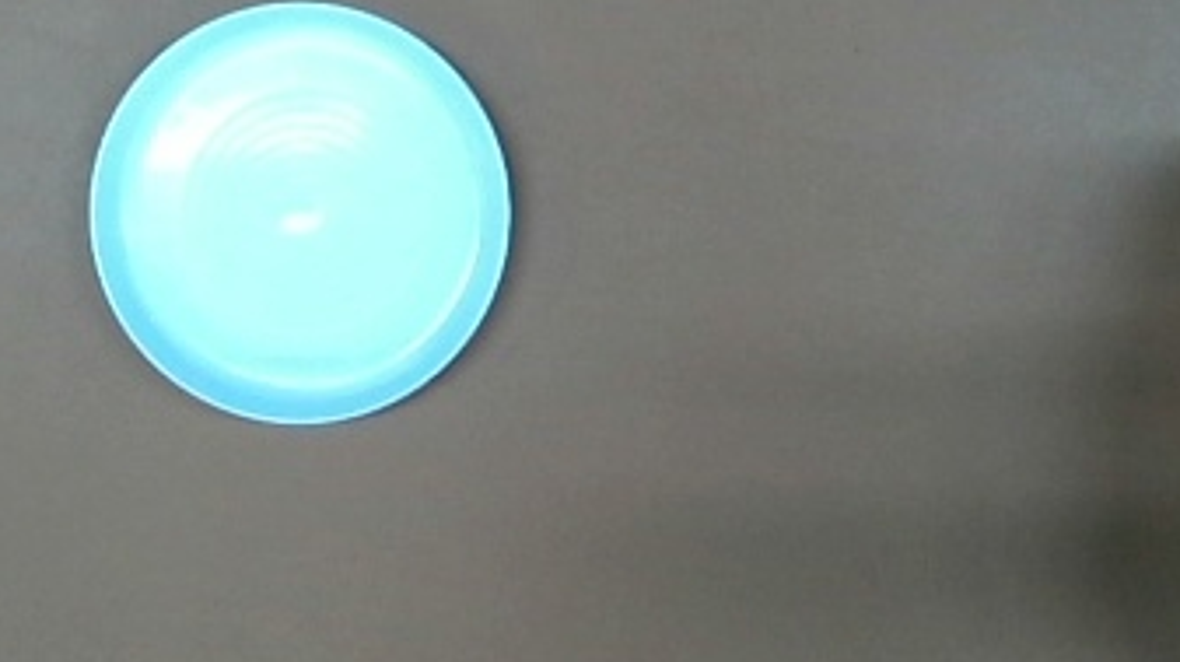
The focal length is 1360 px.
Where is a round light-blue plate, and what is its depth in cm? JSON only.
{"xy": [299, 211], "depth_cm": 61.3}
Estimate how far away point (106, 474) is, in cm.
62.4
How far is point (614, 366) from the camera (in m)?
0.617
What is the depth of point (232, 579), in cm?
62.4
